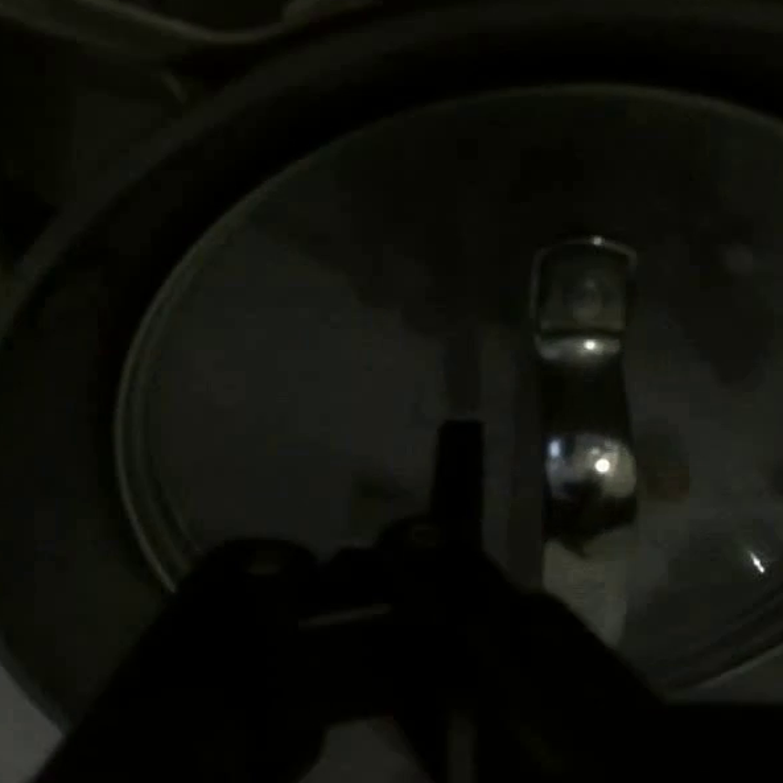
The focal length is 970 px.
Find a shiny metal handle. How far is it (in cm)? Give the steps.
Location: (580, 273)
Edge pixels: (583, 239), (585, 539)
Span in the image = sqrt((585 - 583)^2 + (539 - 239)^2) = 300 px
Physical span: about 4.9 cm
Depth = focal length * physical span / span in the image = 970 * 4.9 / 300 = 15.8 cm
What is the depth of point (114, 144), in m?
0.201
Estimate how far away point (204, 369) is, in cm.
18.1
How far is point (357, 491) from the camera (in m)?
0.204
